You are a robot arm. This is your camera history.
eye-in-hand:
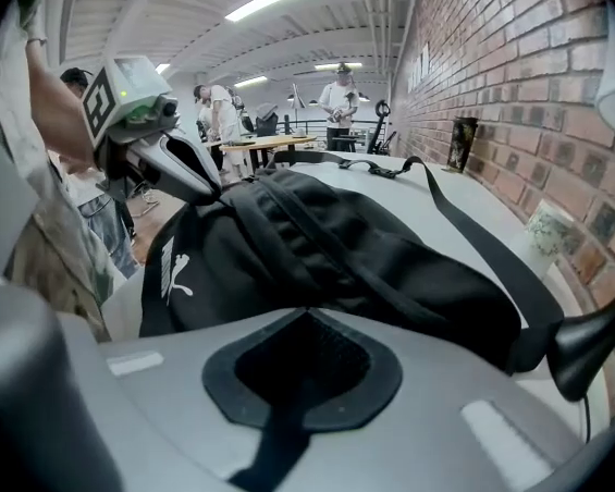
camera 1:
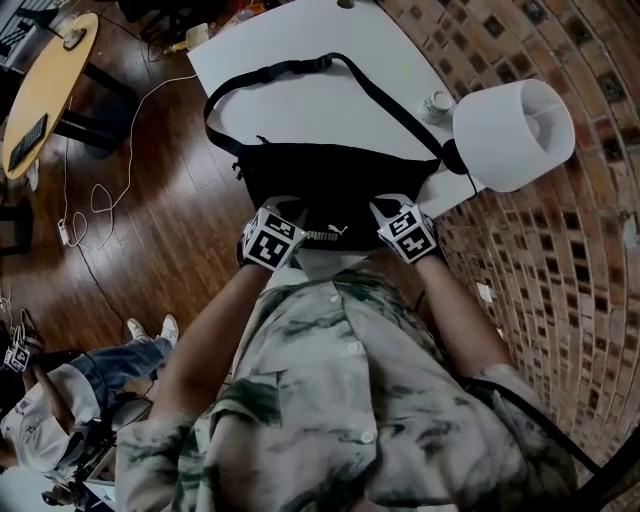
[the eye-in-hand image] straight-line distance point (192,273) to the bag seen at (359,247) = 130 millimeters
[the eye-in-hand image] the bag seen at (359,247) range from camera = 114 millimeters
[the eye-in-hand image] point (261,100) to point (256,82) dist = 585 millimeters
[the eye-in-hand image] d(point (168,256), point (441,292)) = 217 millimeters
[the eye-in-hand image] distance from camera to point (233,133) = 2052 millimeters
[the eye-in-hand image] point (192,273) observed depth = 115 millimeters
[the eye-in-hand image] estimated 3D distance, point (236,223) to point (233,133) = 2766 millimeters
